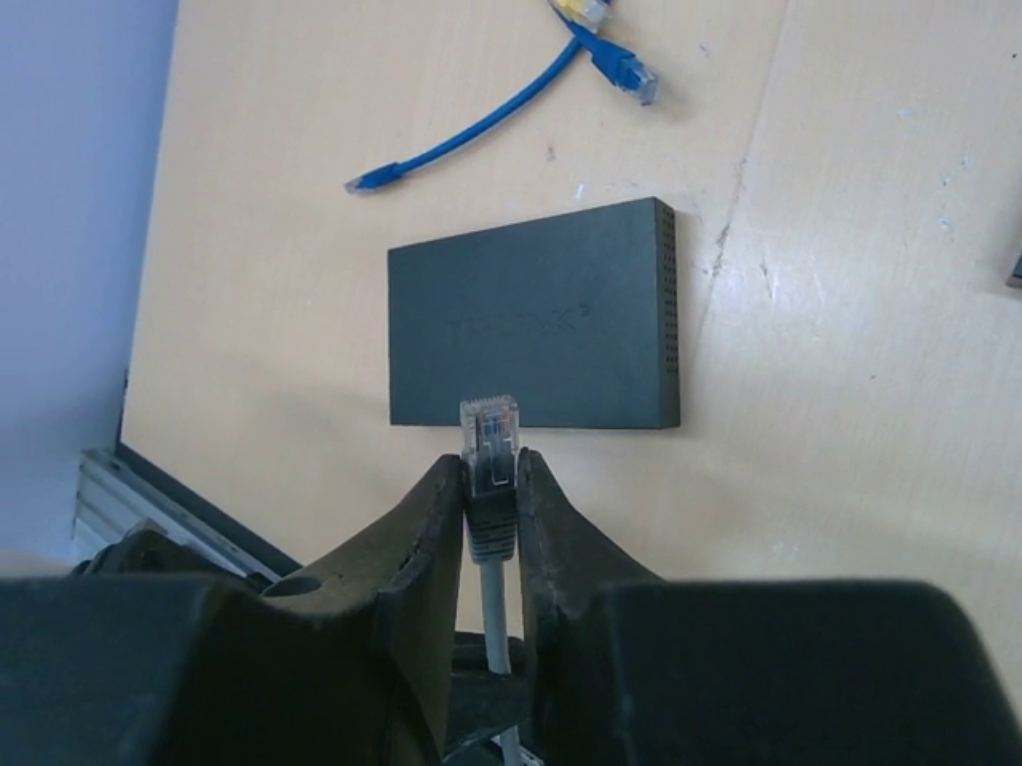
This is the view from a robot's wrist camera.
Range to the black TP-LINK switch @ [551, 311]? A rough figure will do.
It's roughly 29 centimetres from the lens.
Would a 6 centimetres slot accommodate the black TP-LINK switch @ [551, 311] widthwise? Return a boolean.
false
